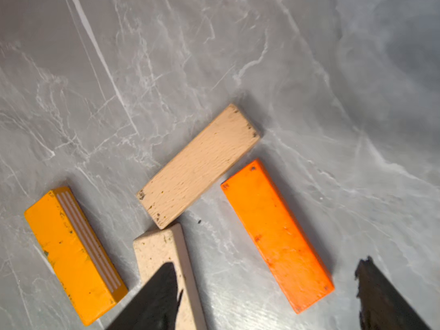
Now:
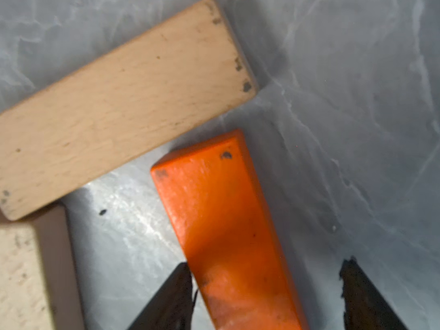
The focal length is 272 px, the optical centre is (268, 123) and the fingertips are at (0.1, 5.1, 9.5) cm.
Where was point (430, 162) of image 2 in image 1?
[359, 147]
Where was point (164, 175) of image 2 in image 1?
[228, 186]
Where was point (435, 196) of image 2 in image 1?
[369, 165]
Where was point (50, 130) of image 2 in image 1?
[174, 178]
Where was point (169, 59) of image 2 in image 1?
[220, 133]
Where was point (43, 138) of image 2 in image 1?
[172, 183]
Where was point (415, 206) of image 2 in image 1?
[360, 174]
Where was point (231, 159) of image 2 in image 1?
[256, 171]
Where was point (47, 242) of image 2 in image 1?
[177, 238]
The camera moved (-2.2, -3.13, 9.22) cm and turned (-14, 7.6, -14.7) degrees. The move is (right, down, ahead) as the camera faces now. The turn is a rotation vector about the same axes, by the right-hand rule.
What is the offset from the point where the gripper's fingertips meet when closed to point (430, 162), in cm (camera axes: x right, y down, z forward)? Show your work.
In image 1: (359, 147)
Lens distortion: small
Without the rotation = (359, 147) rotated by (14, -7.6, 14.7) degrees = (320, 98)
Shift in x = 320 - 430 = -110 px
Pixels from centre = 320 - 268 = 52 px
Depth = (focal length × move right - pixels from centre × move ahead) / shift = (272 × (-2.2) - 52 × 9.22) / (-110) = (-598.4 - 479.44) / (-110) = -1077.84 / (-110) = 9.8 cm
Right of the camera = (x - centre x) × depth / focal length = (430 - 268) × 9.8 / 272 = 5.8 cm
Down from the camera = (y - centre y) × depth / focal length = (162 - 123) × 9.8 / 272 = 1.4 cm
Offset = (right, down, depth) - fingertips = (5.8, 1.4, 9.8) - (0.1, 5.1, 9.5) = (5.7, -3.7, 0.3) cm
Is that point where the fingertips would close? no
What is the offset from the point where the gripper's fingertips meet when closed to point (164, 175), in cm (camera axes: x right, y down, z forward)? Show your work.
In image 1: (228, 186)
Lens distortion: small
Without the rotation = (228, 186) rotated by (14, -7.6, 14.7) degrees = (185, 103)
Shift in y = 103 - 175 = -72 px
Pixels from centre = 103 - 123 = -20 px
Depth = (focal length × move down - pixels from centre × move ahead) / shift = (272 × (-3.13) - (-20) × 9.22) / (-72) = (-851.36 - (-184.4)) / (-72) = -666.96 / (-72) = 9.3 cm
Right of the camera = (x - centre x) × depth / focal length = (164 - 268) × 9.3 / 272 = -3.6 cm
Down from the camera = (y - centre y) × depth / focal length = (175 - 123) × 9.3 / 272 = 1.8 cm
Offset = (right, down, depth) - fingertips = (-3.6, 1.8, 9.3) - (0.1, 5.1, 9.5) = (-3.7, -3.3, -0.2) cm
Is that point where the fingertips would close? no
